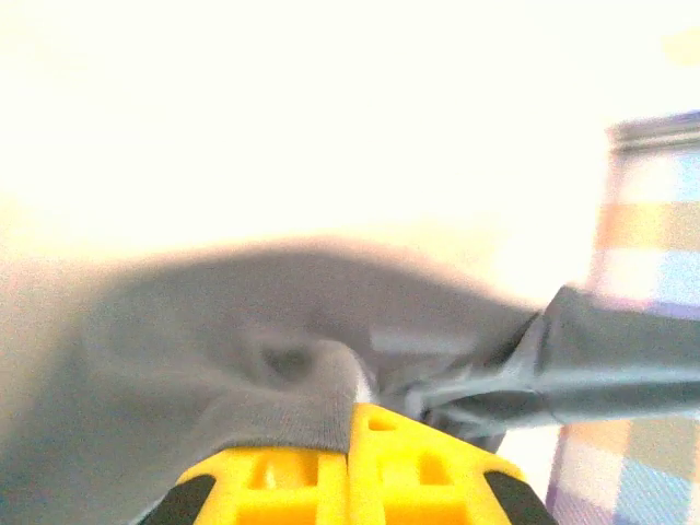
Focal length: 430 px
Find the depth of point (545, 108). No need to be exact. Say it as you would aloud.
twenty-three inches
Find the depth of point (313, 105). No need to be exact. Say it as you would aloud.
thirteen inches
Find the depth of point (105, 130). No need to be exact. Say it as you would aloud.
ten inches
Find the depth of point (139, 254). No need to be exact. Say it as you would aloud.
ten inches
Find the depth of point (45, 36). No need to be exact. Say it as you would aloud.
nine inches
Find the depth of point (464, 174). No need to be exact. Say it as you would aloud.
twenty inches
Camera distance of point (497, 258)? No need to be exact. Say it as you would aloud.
twenty-one inches
